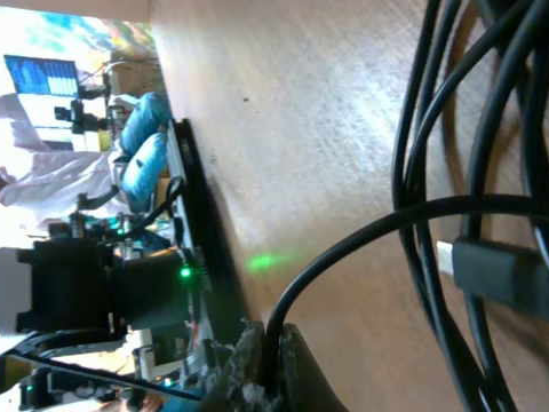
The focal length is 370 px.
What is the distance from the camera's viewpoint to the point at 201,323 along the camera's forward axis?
316 mm

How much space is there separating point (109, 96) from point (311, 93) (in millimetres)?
2167

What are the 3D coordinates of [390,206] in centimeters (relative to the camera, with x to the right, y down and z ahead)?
(4.3, 0.0, 13.8)

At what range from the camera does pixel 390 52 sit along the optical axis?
13.1cm

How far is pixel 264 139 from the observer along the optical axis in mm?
239

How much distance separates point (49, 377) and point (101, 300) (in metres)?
0.609

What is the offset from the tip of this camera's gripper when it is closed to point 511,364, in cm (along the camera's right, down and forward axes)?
(6.4, 0.8, 0.5)

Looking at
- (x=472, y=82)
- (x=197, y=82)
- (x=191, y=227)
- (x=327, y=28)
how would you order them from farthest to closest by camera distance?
1. (x=197, y=82)
2. (x=191, y=227)
3. (x=327, y=28)
4. (x=472, y=82)

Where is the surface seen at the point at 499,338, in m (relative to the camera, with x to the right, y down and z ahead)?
(0.063, 0.037, 0.102)

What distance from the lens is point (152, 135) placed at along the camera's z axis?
5.260ft

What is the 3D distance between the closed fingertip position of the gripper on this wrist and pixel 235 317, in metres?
0.225

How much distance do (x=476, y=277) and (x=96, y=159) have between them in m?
1.770

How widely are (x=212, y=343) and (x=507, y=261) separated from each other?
0.259m

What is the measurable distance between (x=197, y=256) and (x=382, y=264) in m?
0.220

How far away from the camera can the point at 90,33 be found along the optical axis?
2.132 meters

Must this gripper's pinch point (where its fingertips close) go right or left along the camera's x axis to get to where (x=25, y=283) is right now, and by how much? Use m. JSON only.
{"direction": "left", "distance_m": 0.170}

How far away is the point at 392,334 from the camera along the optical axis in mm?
143

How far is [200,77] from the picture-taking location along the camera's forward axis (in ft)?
1.212

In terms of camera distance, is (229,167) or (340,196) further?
(229,167)

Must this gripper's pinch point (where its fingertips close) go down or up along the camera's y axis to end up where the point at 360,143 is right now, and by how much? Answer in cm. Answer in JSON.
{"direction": "up", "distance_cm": 6.0}

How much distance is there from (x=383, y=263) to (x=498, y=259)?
0.065 m

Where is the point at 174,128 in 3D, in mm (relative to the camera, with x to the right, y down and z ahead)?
(-116, -90, 431)

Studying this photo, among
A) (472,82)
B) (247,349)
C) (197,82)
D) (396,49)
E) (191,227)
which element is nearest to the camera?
(247,349)

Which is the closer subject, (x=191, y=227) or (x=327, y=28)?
(x=327, y=28)

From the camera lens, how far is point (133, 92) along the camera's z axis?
2.089m

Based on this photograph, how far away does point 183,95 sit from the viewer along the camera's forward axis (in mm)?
451

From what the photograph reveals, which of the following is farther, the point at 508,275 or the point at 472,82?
the point at 472,82
